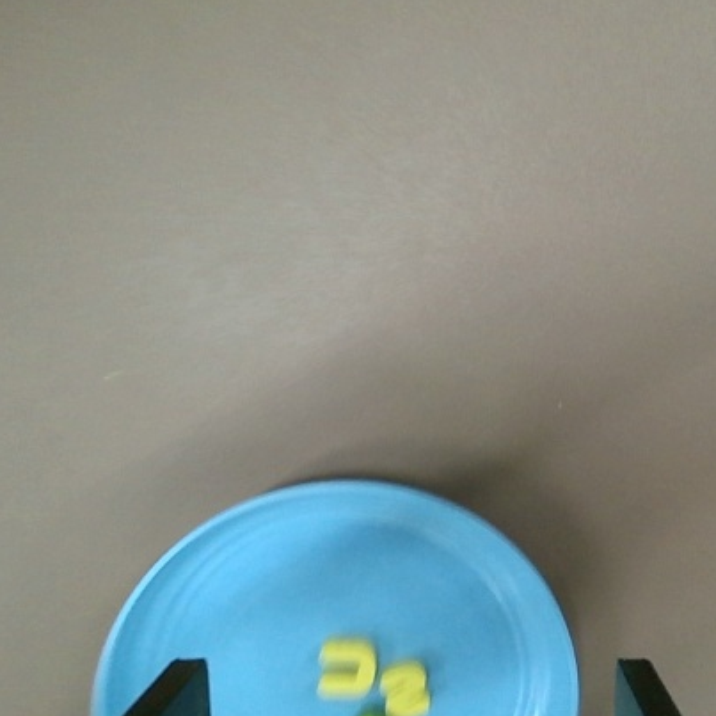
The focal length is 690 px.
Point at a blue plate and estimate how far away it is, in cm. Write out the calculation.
Position in the image: (301, 565)
Endpoints: (102, 656), (572, 656)
Apparent size = 572 − 102 = 470 px
Actual size ≈ 19.1 cm
Distance from the camera = focal length × actual size ÷ apparent size = 690 × 19.1 ÷ 470 = 28.0 cm
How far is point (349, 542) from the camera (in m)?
0.29
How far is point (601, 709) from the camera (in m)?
0.32
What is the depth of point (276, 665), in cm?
29.6
